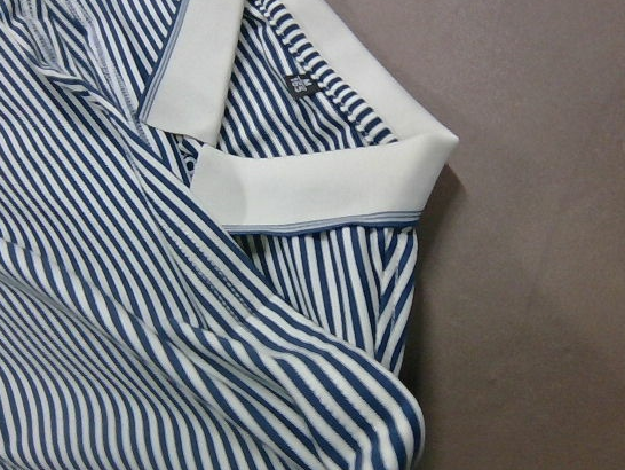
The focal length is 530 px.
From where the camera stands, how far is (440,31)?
0.25m

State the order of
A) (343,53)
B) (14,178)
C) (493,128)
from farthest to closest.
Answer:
(14,178)
(343,53)
(493,128)

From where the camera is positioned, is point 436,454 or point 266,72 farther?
point 266,72

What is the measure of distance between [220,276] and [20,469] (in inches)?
5.81

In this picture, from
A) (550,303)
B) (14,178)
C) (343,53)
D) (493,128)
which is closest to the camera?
(550,303)

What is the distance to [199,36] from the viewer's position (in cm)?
28.0

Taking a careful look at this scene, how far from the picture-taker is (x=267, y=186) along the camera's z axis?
0.25m

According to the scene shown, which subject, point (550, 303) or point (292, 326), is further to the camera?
point (292, 326)

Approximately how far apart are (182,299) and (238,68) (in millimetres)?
122

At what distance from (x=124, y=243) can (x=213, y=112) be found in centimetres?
8.0

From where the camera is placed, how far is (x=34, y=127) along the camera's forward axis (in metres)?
0.31

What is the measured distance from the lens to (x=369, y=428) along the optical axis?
0.639 ft

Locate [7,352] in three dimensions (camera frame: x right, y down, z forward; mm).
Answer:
(-163, 63, 286)

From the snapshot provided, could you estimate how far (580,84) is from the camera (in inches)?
8.95

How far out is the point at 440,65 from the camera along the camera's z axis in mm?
248

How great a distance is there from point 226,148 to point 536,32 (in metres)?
0.16

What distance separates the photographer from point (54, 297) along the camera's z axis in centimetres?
27.4

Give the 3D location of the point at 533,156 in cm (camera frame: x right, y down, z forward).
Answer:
(9.6, -3.4, 22.7)

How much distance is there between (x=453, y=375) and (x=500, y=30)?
15.8 centimetres

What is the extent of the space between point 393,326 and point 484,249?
0.05 meters

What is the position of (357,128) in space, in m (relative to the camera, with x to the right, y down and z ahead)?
(0.021, -0.049, 0.242)

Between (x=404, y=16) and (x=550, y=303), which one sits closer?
(x=550, y=303)

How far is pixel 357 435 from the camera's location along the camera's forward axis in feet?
0.64
